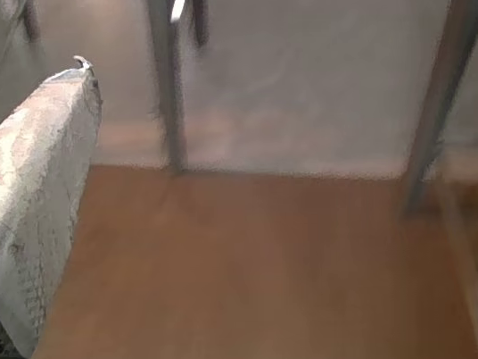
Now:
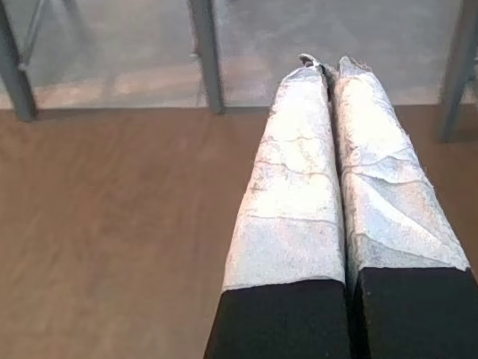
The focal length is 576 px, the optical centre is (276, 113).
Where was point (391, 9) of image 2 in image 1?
[359, 76]
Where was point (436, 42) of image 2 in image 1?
[402, 113]
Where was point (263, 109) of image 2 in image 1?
[223, 172]
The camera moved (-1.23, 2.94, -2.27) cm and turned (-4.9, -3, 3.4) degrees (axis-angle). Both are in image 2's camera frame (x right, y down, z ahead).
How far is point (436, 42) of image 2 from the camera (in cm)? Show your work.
Same point in image 1: (402, 113)
Lens distortion: small
With the camera's turn undone = (402, 113) rotated by (4.9, 3, -3.4) degrees = (433, 55)
Parallax in y = 55 - 42 = 13 px
Pixels from centre = 55 - 113 = -58 px
Depth = (focal length * move down - pixels from centre * move ahead) / parallax = (576 * 2.94 - (-58) * (-2.27)) / 13 = (1693.44 - 131.66) / 13 = 1561.78 / 13 = 120.1 cm
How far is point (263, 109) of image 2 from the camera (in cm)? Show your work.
Same point in image 1: (223, 172)
Lens distortion: small
With the camera's turn undone = (223, 172) rotated by (4.9, 3, -3.4) degrees = (256, 125)
Parallax in y = 125 - 109 = 16 px
Pixels from centre = 125 - 113 = 12 px
Depth = (focal length * move down - pixels from centre * move ahead) / parallax = (576 * 2.94 - 12 * (-2.27)) / 16 = (1693.44 - (-27.24)) / 16 = 1720.68 / 16 = 107.5 cm
